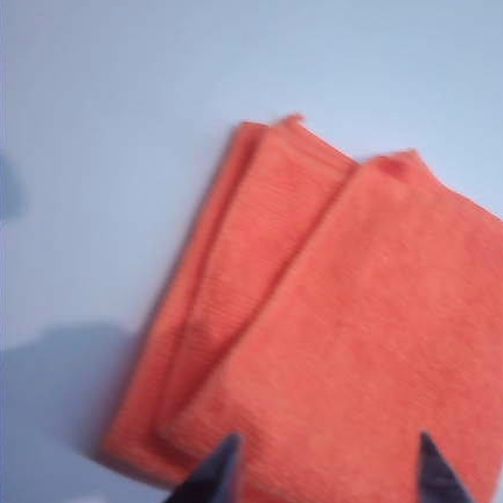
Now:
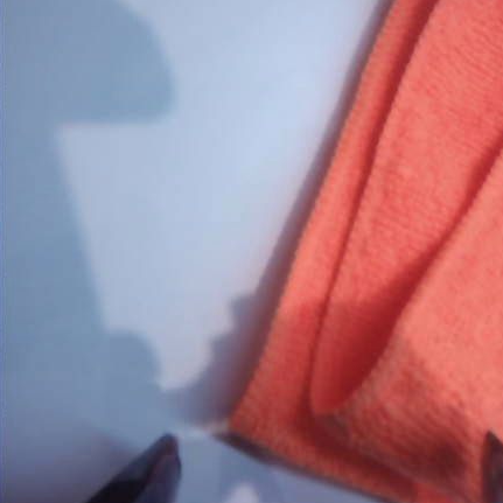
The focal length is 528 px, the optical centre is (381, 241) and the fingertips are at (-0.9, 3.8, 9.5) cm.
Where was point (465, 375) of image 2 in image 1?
[260, 403]
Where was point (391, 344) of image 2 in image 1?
[208, 383]
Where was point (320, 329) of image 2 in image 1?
[166, 381]
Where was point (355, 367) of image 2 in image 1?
[184, 399]
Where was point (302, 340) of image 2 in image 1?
[153, 388]
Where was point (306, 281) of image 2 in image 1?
[157, 351]
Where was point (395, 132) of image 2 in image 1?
[218, 255]
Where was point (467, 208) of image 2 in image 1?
[267, 299]
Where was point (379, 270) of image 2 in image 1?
[206, 340]
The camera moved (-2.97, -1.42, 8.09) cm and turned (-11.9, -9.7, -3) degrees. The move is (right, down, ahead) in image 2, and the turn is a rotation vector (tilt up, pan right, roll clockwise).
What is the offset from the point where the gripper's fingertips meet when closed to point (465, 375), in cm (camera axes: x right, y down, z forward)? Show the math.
In image 1: (260, 403)
Lens distortion: small
Without the rotation = (260, 403) rotated by (11.9, 9.7, 3) degrees = (350, 282)
Disparity in x = 350 - 465 = -115 px
Pixels from centre = 350 - 381 = -31 px
Depth = (focal length · move right - pixels from centre · move ahead) / disparity = (528 · (-2.97) - (-31) · 8.09) / (-115) = (-1568.16 - (-250.79)) / (-115) = -1317.37 / (-115) = 11.5 cm
Right of the camera = (x - centre x) · depth / focal length = (465 - 381) · 11.5 / 528 = 1.8 cm
Down from the camera = (y - centre y) · depth / focal length = (375 - 241) · 11.5 / 528 = 2.9 cm
From the fingertips = (right, down, depth) - fingertips = (1.8, 2.9, 11.5) - (-0.9, 3.8, 9.5) = (2.7, -0.9, 2.0) cm
Would closing now pinch that exact spot? no
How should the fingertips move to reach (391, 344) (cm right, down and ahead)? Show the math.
In image 1: (208, 383)
Lens distortion: small
Without the rotation = (208, 383) rotated by (11.9, 9.7, 3) degrees = (303, 260)
Disparity in x = 303 - 391 = -88 px
Pixels from centre = 303 - 381 = -78 px
Depth = (focal length · move right - pixels from centre · move ahead) / disparity = (528 · (-2.97) - (-78) · 8.09) / (-88) = (-1568.16 - (-631.02)) / (-88) = -937.14 / (-88) = 10.6 cm
Right of the camera = (x - centre x) · depth / focal length = (391 - 381) · 10.6 / 528 = 0.2 cm
Down from the camera = (y - centre y) · depth / focal length = (344 - 241) · 10.6 / 528 = 2.1 cm
From the fingertips = (right, down, depth) - fingertips = (0.2, 2.1, 10.6) - (-0.9, 3.8, 9.5) = (1.1, -1.7, 1.1) cm
Would closing now pinch that exact spot? no
